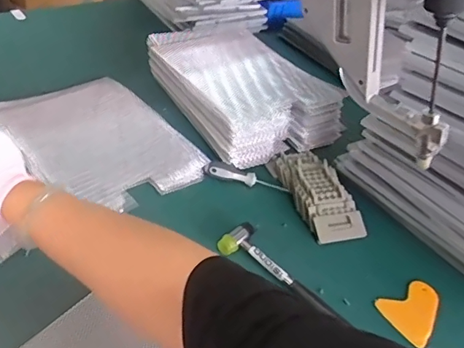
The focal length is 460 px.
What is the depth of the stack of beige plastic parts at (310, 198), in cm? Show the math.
Opposite edges: (289, 153), (349, 240)
True size: about 17.8 cm
Apparent size = sqrt((349 - 289)^2 + (240 - 153)^2) = 106 px
Depth = focal length * true size / apparent size = 460 * 17.8 / 106 = 77.2 cm
